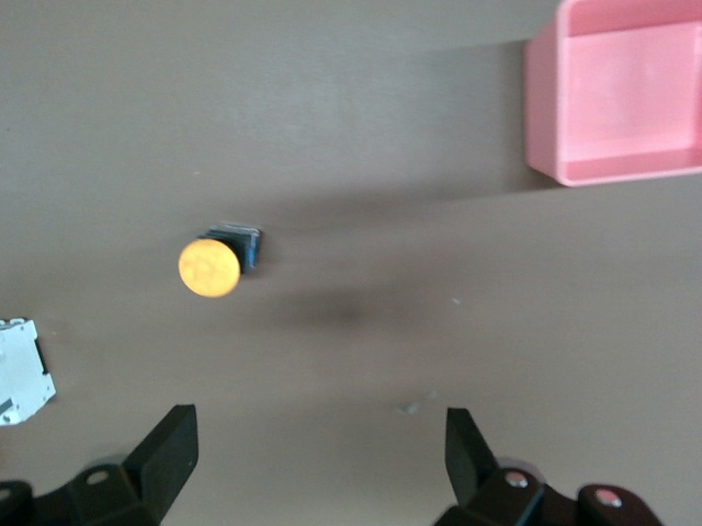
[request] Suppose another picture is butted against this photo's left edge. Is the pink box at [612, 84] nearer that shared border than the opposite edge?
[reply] no
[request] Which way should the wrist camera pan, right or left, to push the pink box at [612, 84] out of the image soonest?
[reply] left
